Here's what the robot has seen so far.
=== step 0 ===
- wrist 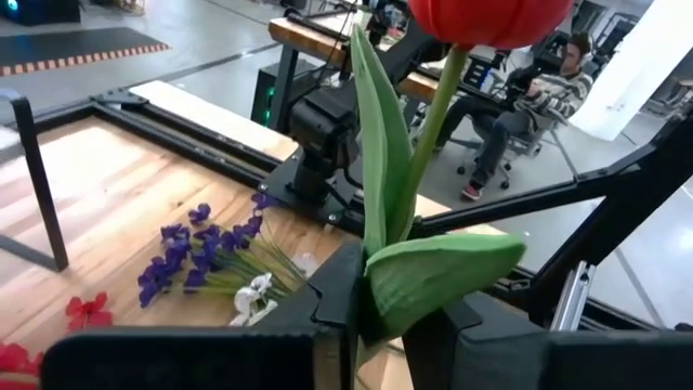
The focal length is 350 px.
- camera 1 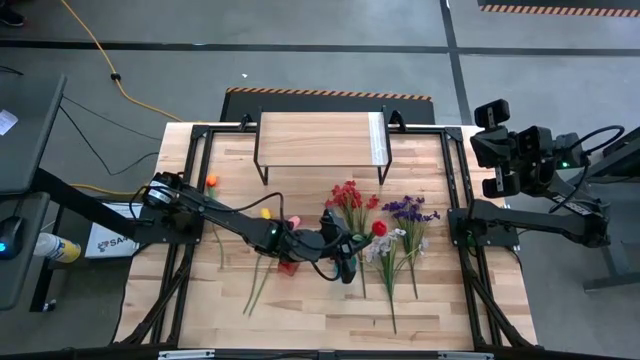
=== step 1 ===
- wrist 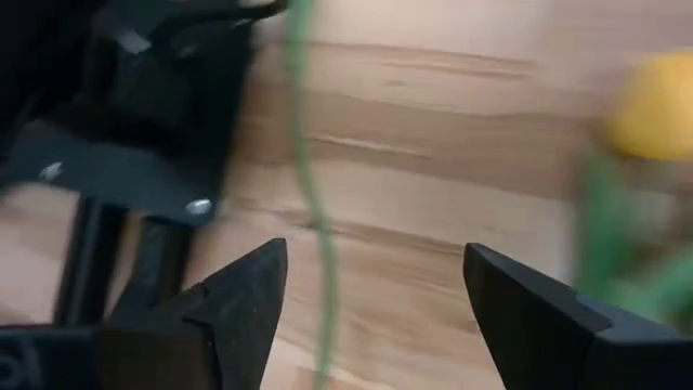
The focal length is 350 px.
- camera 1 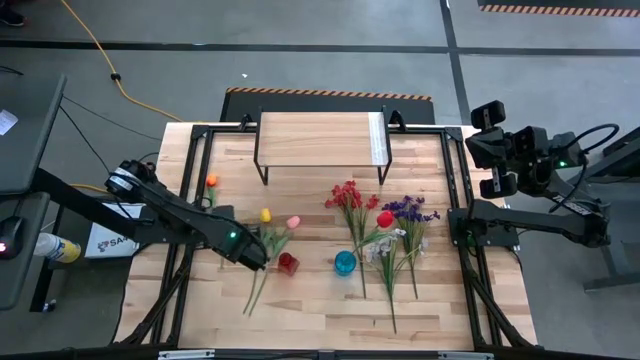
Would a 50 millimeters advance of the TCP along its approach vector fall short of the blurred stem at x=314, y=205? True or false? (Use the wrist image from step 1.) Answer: true
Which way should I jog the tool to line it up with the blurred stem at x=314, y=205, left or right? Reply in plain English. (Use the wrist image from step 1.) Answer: Left.
